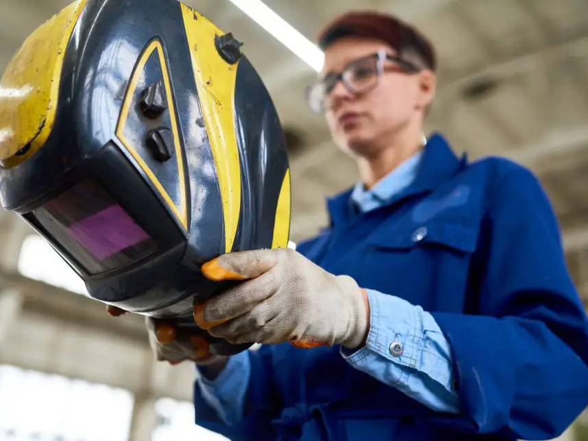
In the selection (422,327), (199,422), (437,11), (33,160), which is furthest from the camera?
(437,11)

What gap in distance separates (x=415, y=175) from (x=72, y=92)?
651mm

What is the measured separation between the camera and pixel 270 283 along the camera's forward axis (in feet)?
1.82

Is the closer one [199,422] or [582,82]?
[199,422]

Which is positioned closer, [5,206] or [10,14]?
[5,206]

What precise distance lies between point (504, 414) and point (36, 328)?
626 centimetres

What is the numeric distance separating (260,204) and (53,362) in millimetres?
6178

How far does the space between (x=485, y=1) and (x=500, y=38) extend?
1.33 feet

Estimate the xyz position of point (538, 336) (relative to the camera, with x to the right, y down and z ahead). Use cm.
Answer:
(28, 13, 67)

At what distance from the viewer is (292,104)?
4488mm

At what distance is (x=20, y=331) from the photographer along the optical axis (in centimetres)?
596

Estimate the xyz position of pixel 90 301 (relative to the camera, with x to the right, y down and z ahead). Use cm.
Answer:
(-211, 84, 613)

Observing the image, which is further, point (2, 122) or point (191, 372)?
point (191, 372)

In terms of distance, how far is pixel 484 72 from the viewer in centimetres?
417

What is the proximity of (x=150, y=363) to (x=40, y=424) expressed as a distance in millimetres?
1465

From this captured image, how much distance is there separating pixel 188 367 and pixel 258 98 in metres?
6.90

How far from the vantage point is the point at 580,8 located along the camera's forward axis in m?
3.71

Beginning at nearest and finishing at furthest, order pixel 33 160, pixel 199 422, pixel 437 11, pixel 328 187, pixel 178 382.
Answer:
1. pixel 33 160
2. pixel 199 422
3. pixel 437 11
4. pixel 328 187
5. pixel 178 382

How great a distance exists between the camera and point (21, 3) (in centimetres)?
371

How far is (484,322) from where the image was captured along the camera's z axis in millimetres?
664

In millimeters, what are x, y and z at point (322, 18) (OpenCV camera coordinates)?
(174, -1244, 3654)

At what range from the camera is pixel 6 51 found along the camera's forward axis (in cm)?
416

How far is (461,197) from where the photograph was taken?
2.74 feet
